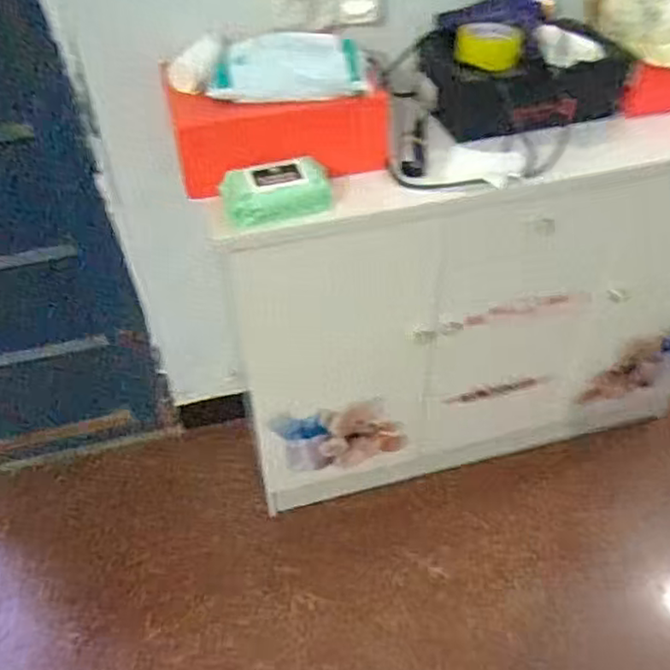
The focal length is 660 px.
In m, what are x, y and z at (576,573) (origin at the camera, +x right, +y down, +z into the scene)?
(0.563, 0.557, 1.547)

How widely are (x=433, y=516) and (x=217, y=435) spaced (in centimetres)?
59.6

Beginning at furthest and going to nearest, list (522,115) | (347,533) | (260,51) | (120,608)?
(347,533) > (120,608) > (522,115) > (260,51)

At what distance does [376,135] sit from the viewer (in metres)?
1.09

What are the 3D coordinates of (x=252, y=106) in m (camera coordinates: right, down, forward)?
(-0.131, -0.364, 1.056)

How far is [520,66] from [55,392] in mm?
1275

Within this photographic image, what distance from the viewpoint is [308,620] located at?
1.45 metres

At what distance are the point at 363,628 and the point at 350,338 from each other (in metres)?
0.64

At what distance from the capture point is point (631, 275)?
1.41 metres

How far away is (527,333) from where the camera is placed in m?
1.41

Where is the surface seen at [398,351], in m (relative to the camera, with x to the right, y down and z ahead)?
(0.132, 0.035, 1.375)

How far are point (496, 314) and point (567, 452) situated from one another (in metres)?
0.58

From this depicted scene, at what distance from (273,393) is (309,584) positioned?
1.573 feet

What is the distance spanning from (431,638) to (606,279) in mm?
852

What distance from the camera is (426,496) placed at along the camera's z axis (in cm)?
165.5

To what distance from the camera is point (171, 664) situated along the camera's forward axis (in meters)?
1.36

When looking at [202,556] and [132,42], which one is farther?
[202,556]

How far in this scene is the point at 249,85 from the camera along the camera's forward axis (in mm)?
1045

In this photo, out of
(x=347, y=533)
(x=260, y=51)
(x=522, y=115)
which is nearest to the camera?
(x=260, y=51)

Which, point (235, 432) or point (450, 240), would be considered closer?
point (450, 240)

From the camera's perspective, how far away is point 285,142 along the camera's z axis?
3.534 ft

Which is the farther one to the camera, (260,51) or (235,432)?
(235,432)

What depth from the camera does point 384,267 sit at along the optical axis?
1.23 metres
